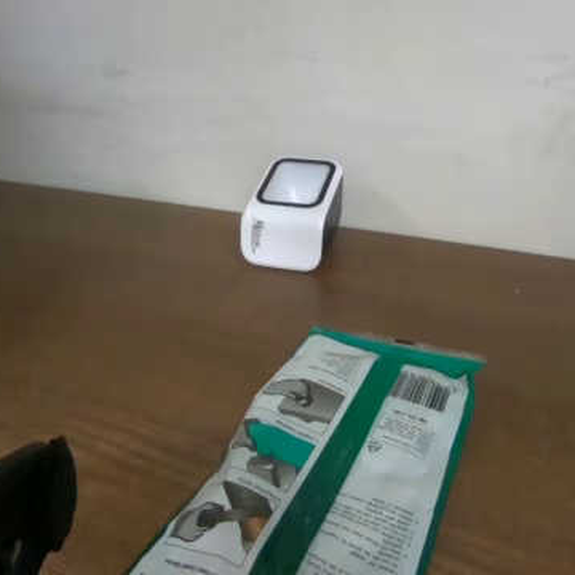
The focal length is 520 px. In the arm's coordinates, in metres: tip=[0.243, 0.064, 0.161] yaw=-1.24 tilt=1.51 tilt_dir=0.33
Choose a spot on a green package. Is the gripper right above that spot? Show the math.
Green package: pixel (318, 503)
Where the gripper would land: below the picture
Offset right in the picture ≈ 0.000 m
Offset up in the picture ≈ 0.120 m
Picture right, in the arm's axes = (cos(yaw), sin(yaw)) = (cos(-1.24), sin(-1.24)) = (0.325, -0.946)
Picture up, in the arm's axes = (-sin(yaw), cos(yaw)) = (0.946, 0.325)
Move = offset right × picture right + offset up × picture up = 0.000 × (0.325, -0.946) + 0.120 × (0.946, 0.325) = (0.114, 0.039) m
New position = tip + move = (0.243, 0.064) + (0.114, 0.039) = (0.357, 0.103) m
Distance to move = √(0.114² + 0.039²) = 0.120 m
Lined up (within 0.02 m)? 0.120 ≥ 0.02, so no
